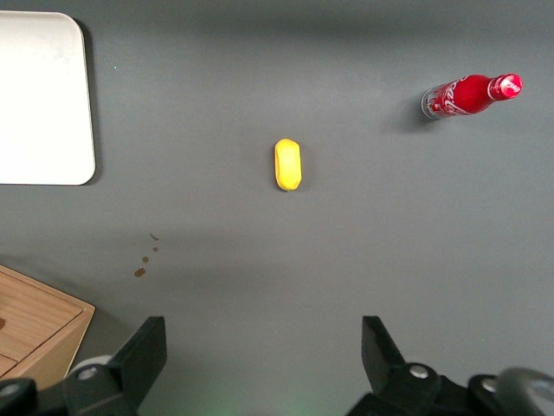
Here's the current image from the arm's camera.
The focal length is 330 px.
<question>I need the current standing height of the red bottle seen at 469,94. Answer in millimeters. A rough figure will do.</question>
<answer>180 millimeters</answer>
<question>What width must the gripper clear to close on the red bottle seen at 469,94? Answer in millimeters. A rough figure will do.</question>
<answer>52 millimeters</answer>
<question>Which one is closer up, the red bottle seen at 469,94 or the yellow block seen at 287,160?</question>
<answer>The red bottle</answer>
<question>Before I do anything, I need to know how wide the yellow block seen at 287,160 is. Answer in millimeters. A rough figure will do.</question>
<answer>39 millimeters</answer>
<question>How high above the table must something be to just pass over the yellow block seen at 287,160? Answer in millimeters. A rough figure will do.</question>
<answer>43 millimeters</answer>
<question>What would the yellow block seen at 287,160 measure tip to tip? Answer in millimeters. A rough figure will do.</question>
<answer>81 millimeters</answer>
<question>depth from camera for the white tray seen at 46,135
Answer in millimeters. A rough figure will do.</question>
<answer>549 millimeters</answer>
